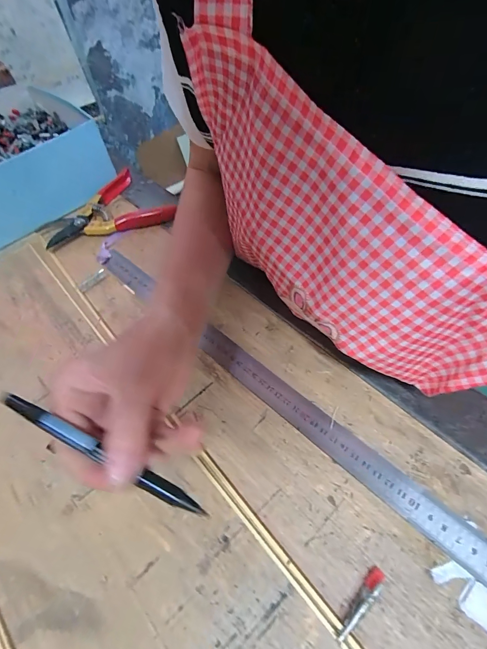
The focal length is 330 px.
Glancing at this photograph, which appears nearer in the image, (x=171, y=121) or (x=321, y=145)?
(x=321, y=145)

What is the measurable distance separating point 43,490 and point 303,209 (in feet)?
0.961

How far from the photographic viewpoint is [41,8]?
0.778m

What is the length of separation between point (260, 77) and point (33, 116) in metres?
0.601

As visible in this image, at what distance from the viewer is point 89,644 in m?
0.209

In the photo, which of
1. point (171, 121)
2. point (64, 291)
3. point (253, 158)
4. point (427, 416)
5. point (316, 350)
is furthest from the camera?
point (171, 121)

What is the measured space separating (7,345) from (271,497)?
1.037 feet

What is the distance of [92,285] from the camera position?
40.1 centimetres

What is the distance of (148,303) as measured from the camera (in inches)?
15.18

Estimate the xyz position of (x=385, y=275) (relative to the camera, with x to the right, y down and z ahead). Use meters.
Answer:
(0.083, -0.028, 0.197)

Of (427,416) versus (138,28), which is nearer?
(427,416)

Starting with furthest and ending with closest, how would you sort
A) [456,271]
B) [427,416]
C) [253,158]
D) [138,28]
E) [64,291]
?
[138,28]
[64,291]
[427,416]
[253,158]
[456,271]

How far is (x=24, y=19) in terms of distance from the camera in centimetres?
77.1

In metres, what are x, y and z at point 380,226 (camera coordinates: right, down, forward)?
(0.075, -0.054, 0.185)

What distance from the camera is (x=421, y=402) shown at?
287mm

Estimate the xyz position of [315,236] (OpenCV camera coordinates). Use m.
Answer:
(0.047, -0.057, 0.218)

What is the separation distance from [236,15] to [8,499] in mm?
359

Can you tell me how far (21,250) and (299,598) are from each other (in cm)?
50.5

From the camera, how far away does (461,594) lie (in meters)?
0.214

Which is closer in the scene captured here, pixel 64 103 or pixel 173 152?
pixel 64 103

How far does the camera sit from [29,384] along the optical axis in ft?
1.077

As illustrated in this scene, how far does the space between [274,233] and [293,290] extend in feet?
0.150

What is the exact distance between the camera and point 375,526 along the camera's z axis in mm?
239
